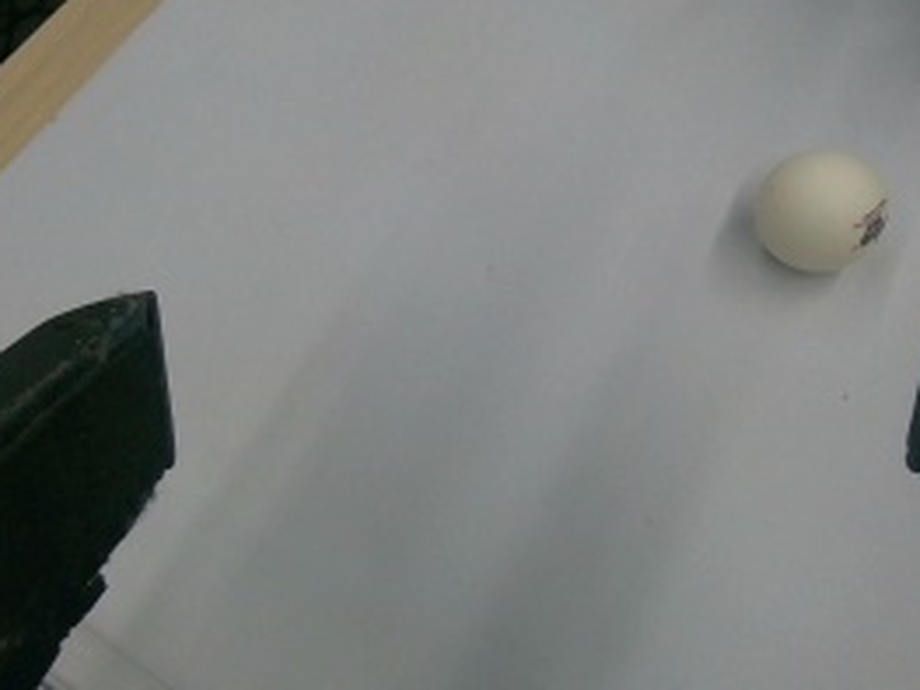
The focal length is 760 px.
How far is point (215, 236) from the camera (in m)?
0.324
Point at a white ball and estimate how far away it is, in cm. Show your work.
Position in the image: (823, 197)
Opposite edges: (822, 152), (822, 271)
Size in the image = 271 - 152 = 119 px
Physical size ≈ 3.8 cm
Distance = focal length * physical size / size in the image = 760 * 3.8 / 119 = 24.3 cm
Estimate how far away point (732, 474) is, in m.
0.237
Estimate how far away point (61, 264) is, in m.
0.331
